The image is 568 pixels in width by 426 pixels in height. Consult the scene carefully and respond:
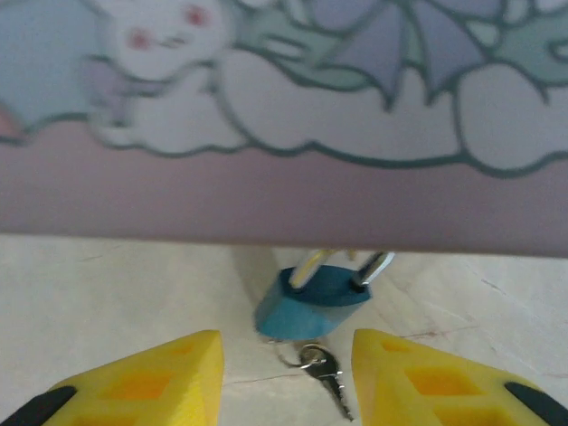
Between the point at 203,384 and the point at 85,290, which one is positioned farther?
the point at 85,290

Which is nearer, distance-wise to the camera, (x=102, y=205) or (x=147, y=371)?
(x=102, y=205)

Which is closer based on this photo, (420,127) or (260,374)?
(420,127)

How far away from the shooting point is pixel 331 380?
0.116m

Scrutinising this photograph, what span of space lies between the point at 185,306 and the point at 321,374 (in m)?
0.051

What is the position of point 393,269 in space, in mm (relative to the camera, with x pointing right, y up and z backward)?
(35, -18, -112)

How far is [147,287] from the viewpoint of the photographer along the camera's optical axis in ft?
0.397

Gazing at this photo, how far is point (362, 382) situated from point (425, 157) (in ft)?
0.213

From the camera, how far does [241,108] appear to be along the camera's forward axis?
3.9 cm

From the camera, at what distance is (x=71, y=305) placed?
0.409 feet

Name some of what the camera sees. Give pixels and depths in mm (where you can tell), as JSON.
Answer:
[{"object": "pale blue rectangular tin", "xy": [285, 132], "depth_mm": 38}, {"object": "small silver metal key", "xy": [328, 381], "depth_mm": 117}, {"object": "small teal-blue metal padlock", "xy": [312, 306], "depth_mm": 88}, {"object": "thin wire ring", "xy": [298, 356]}]

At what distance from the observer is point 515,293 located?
10.9 cm

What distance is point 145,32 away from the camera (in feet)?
0.126

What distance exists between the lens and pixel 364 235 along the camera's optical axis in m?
0.039

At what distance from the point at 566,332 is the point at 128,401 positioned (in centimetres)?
12.3

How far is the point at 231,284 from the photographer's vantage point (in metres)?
0.118

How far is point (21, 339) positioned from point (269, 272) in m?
0.096

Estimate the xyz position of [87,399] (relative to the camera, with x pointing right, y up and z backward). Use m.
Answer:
(-0.034, -0.032, -0.060)
